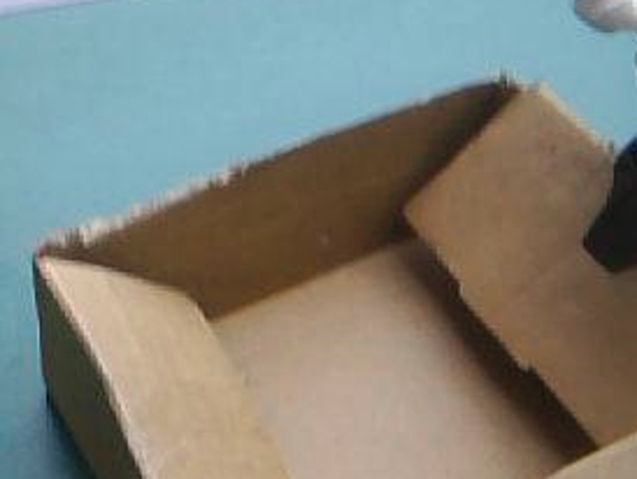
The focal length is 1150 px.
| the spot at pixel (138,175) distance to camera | 68.6 cm |
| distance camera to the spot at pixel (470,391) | 59.4 cm |
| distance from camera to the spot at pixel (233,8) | 80.3 cm |
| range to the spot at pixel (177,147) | 70.6 cm |
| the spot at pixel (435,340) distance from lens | 61.4 cm |
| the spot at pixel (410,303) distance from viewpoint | 62.9 cm |
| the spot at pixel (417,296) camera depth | 63.2 cm |
